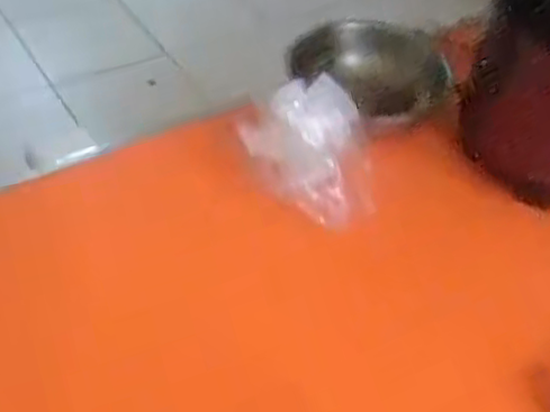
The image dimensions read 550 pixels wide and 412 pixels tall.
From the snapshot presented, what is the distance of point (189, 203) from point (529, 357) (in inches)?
15.51

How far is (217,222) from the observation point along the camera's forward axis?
2.693ft

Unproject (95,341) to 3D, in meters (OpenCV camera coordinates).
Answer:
(-0.201, 0.153, 0.824)

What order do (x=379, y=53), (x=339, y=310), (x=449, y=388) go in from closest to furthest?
(x=449, y=388)
(x=339, y=310)
(x=379, y=53)

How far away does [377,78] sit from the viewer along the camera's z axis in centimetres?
89.4

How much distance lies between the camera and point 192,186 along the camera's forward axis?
82.8 cm

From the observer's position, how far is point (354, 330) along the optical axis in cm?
75.7

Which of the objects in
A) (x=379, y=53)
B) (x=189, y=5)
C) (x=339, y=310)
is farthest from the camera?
(x=189, y=5)

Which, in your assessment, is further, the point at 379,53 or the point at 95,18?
the point at 95,18

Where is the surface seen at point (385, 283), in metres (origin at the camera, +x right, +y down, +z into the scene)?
(0.112, 0.079, 0.740)

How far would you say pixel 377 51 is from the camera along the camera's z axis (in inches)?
35.00

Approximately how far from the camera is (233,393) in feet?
2.628

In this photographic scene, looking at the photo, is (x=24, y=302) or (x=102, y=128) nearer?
(x=24, y=302)

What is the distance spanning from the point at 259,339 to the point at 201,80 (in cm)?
185.5

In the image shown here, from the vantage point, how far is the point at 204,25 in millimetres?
2552

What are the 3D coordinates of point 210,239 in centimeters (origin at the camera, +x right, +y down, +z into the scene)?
(-7.2, 3.8, 82.4)

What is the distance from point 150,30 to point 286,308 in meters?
1.994

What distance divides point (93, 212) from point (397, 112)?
0.377 metres

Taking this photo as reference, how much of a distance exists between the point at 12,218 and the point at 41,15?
2.048 meters

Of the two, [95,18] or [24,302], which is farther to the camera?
[95,18]

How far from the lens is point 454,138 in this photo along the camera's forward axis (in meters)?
0.853

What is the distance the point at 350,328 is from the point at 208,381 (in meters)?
0.174

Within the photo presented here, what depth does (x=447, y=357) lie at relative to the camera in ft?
2.308
